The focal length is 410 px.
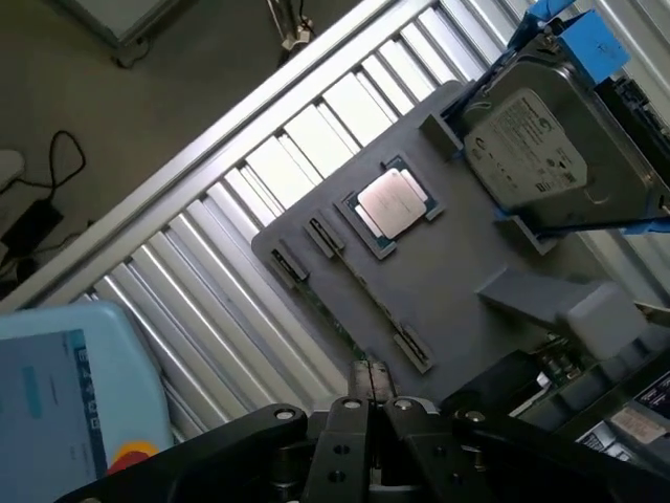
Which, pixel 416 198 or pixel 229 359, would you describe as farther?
pixel 229 359

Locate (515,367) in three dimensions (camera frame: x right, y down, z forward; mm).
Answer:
(122, 74, 275)

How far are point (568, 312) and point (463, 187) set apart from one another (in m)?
0.153

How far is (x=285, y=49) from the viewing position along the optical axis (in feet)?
2.680

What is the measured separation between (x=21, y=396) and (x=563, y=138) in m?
0.393

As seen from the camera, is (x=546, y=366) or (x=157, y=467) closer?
(x=157, y=467)

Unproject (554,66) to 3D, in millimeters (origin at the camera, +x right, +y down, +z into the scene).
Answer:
(95, -82, 177)

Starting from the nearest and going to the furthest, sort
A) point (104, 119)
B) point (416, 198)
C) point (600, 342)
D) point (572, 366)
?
point (600, 342) < point (572, 366) < point (416, 198) < point (104, 119)

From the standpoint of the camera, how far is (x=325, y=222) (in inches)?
11.74

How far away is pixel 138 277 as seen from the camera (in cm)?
33.7

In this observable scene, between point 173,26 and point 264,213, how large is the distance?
3.568 ft

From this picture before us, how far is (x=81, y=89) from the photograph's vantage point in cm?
115.5

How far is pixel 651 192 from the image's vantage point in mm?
179

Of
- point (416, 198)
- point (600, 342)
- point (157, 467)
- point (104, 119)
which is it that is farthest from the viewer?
point (104, 119)

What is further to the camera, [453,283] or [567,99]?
[453,283]

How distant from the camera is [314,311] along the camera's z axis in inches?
12.99

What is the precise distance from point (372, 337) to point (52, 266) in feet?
0.863

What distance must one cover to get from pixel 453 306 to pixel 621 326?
0.143 metres

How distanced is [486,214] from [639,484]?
263 mm

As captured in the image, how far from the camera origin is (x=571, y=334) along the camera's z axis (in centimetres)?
19.5

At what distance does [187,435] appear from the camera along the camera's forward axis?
0.336m

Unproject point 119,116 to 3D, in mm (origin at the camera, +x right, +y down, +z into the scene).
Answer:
(-606, -394, 1155)

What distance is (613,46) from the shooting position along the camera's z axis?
166 mm
